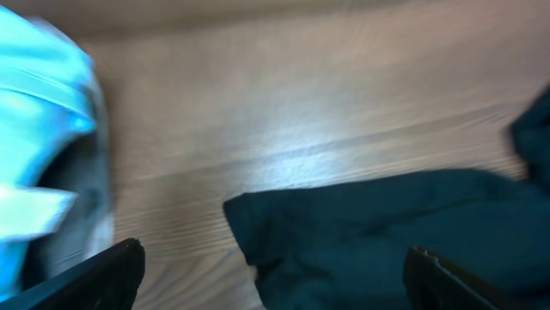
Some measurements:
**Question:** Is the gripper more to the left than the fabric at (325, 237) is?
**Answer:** yes

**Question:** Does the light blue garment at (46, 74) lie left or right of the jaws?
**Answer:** Hmm, left.

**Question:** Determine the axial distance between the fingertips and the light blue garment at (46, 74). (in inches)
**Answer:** Around 4.4 in to go.

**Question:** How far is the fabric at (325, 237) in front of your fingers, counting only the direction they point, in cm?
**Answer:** 16.1 cm from the fingertips.

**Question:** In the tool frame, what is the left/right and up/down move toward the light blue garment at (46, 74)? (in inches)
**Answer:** You'd move 5.8 in left and 1.6 in up.

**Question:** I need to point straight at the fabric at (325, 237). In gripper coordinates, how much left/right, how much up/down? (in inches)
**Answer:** You'd move 2.1 in right and 5.5 in down.

